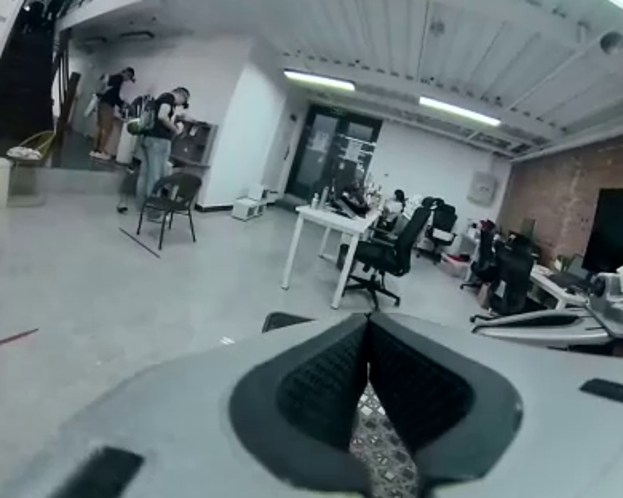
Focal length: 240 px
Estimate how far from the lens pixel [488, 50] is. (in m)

1.492 metres

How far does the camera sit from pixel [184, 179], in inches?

94.0 inches

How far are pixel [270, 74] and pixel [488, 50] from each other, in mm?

3386 millimetres

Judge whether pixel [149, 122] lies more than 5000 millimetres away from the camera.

Nope

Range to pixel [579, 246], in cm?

173.0 centimetres

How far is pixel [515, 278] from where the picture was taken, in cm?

173.3 centimetres

